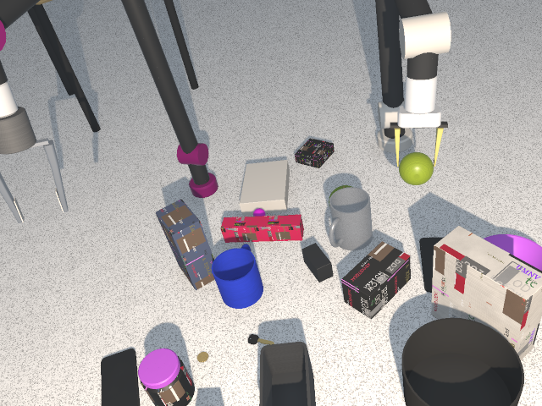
**Which is further off, the point at (209, 111) or the box located at (314, 153)?**
The point at (209, 111)

**What depth would a depth sensor at the camera report for the jar located at (166, 379)?**
About 0.816 meters

**In this image, is the mug located at (236, 269) over 0.59 meters away from the camera? (Y/N)**
Y

**Say whether the point at (414, 61) sits closer to the lens than the point at (391, 150) does. (Y/N)**
Y

**Range to the point at (485, 315)?**
About 0.797 meters

